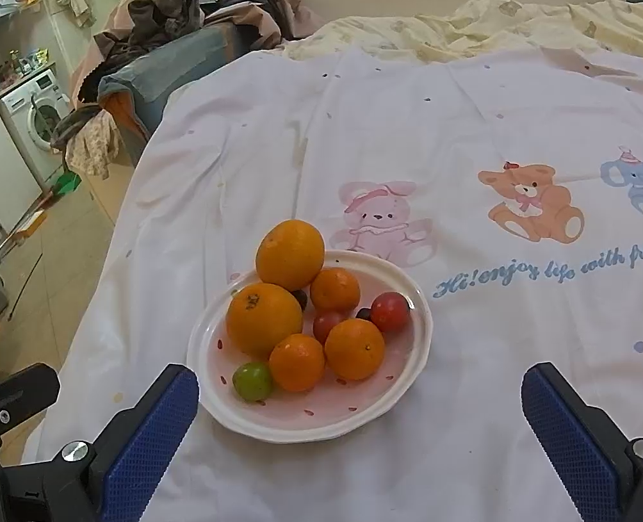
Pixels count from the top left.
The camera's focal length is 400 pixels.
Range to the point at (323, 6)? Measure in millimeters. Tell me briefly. I'd say 1324 millimetres.
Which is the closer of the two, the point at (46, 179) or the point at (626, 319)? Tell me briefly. The point at (626, 319) is closer.
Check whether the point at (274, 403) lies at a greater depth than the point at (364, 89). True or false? false
